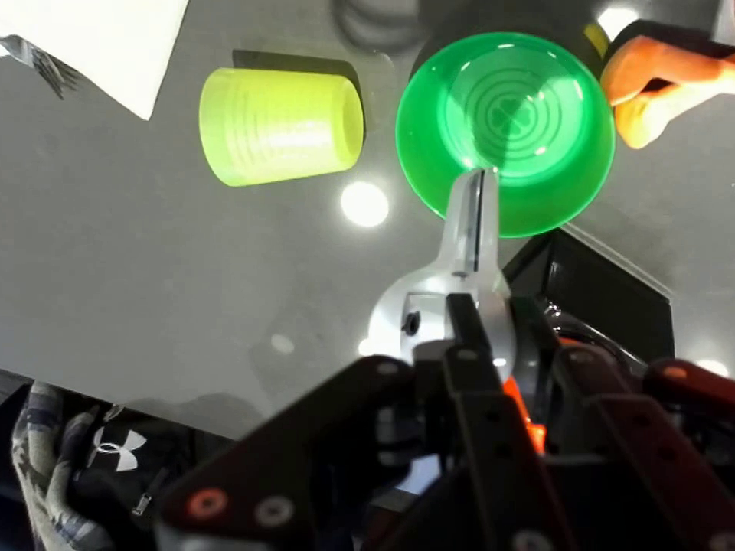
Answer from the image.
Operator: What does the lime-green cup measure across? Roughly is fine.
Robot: roughly 7 cm
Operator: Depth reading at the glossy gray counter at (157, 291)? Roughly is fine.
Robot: roughly 58 cm
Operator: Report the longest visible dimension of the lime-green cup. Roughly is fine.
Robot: roughly 10 cm
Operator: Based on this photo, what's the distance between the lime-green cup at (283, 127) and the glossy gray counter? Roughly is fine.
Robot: roughly 32 cm
